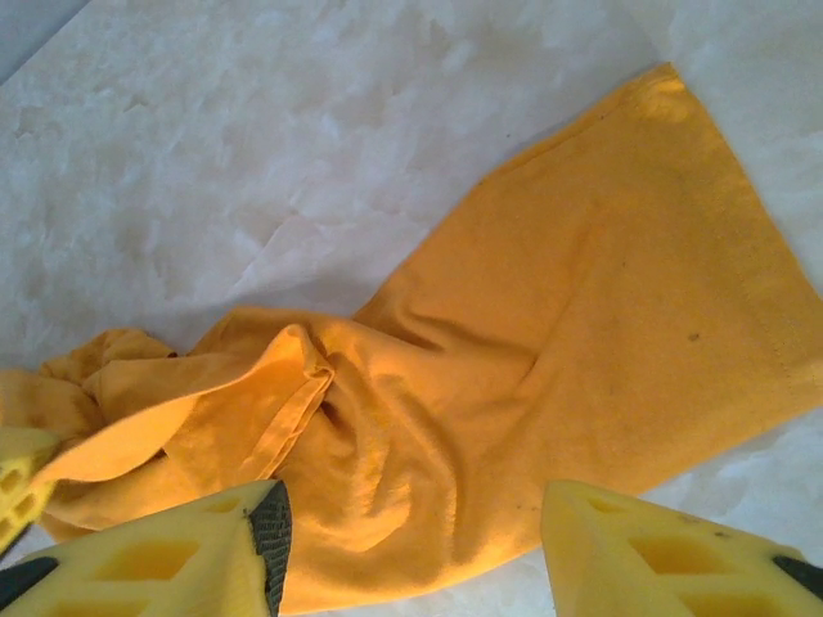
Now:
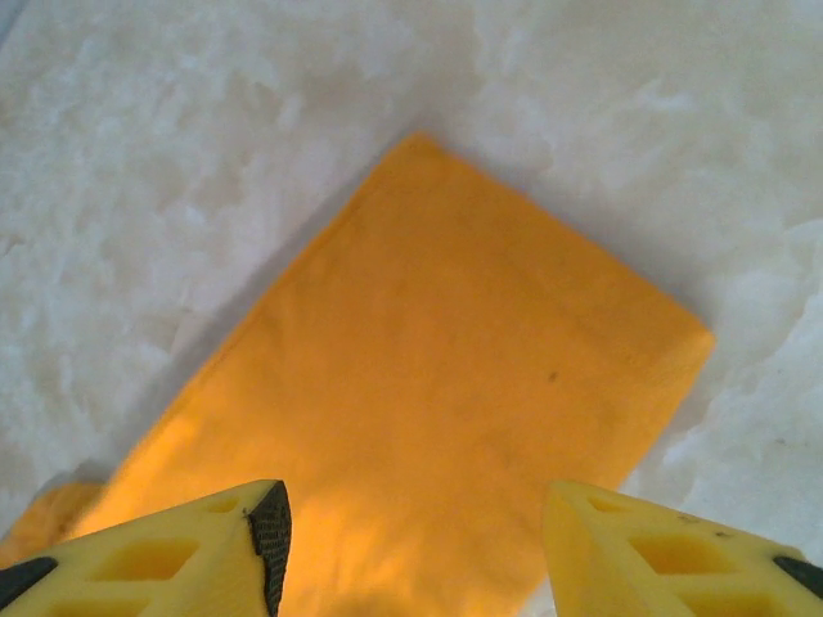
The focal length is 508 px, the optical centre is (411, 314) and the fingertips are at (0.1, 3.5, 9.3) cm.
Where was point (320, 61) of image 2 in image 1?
[504, 15]
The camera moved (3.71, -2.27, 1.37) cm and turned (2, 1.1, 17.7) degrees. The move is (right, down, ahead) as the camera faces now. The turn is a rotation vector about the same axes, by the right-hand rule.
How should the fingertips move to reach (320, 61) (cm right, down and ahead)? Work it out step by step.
In image 1: (504, 15)
Lens distortion: small
With the camera's turn undone = (504, 15) rotated by (-2, -1.1, -17.7) degrees = (402, 26)
Disparity in x = 402 - 320 = 82 px
Pixels from centre = 402 - 411 = -9 px
Depth = (focal length * move right - pixels from centre * move ahead) / disparity = (508 * 3.71 - (-9) * 1.37) / 82 = (1884.68 - (-12.33)) / 82 = 1897.01 / 82 = 23.1 cm
Right of the camera ~ -4.2 cm
Down from the camera ~ -11.7 cm
Offset = (right, down, depth) - fingertips = (-4.2, -11.7, 23.1) - (0.1, 3.5, 9.3) = (-4.3, -15.2, 13.8) cm
Between the fingers? no
